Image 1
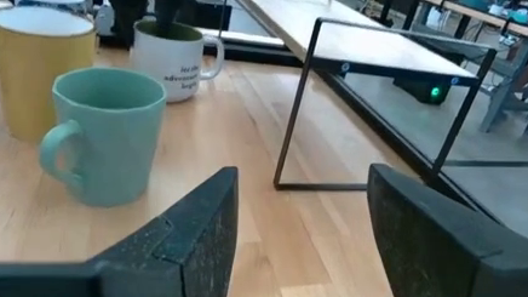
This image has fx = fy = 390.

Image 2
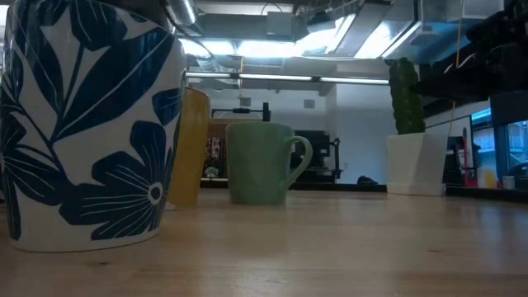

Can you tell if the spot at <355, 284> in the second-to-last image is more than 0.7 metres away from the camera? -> No.
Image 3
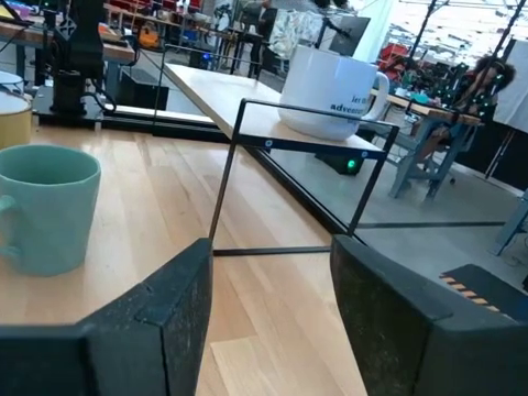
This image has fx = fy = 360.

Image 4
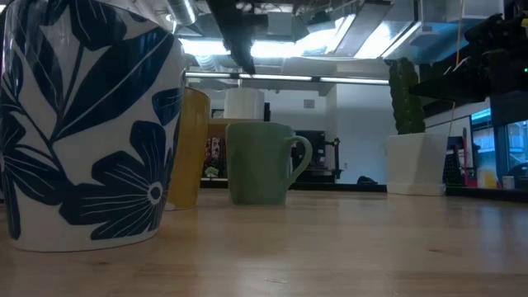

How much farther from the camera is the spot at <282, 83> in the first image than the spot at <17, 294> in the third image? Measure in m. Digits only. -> 0.400
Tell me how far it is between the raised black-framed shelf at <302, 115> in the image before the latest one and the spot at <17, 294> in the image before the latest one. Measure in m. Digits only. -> 0.315
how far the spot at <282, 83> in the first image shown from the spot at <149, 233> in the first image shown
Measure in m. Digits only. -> 0.613
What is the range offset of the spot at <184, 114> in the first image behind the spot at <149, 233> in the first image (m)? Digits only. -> 0.426
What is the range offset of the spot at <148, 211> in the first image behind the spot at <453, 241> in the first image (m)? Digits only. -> 0.266
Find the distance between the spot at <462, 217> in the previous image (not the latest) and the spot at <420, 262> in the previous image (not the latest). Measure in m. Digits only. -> 1.418
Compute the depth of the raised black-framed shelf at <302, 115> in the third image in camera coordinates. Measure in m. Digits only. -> 0.392
